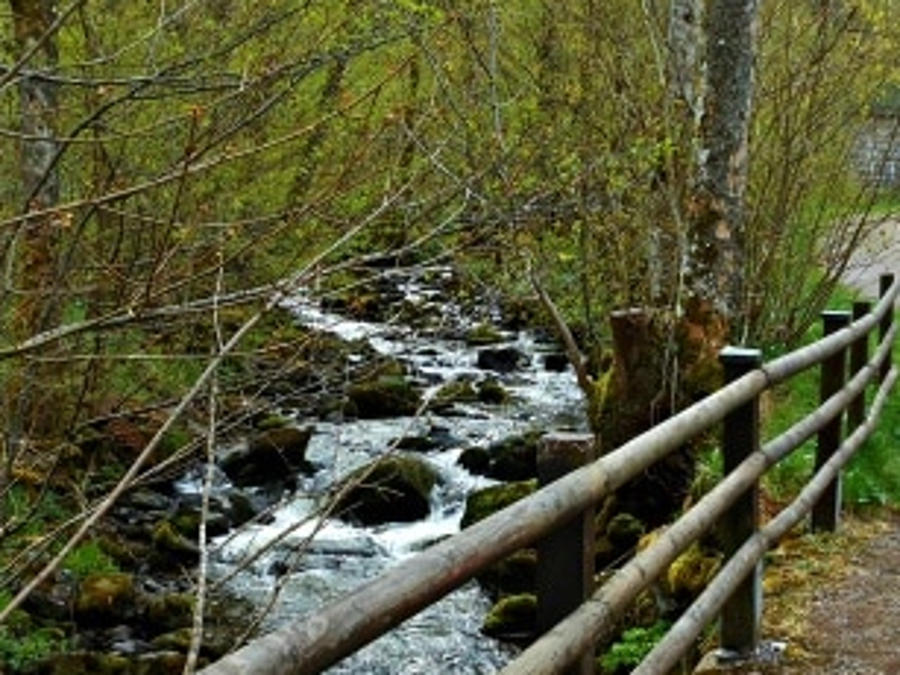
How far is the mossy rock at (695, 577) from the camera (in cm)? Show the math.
Edges: (715, 555), (677, 606)
Real size ≈ 31.9 cm
Size in the image = √((715 - 677)² + (606 - 555)²) = 64 px
Focal length ≈ 1400 px
Distance = focal length × real size / size in the image = 1400 × 31.9 / 64 = 697.8 cm
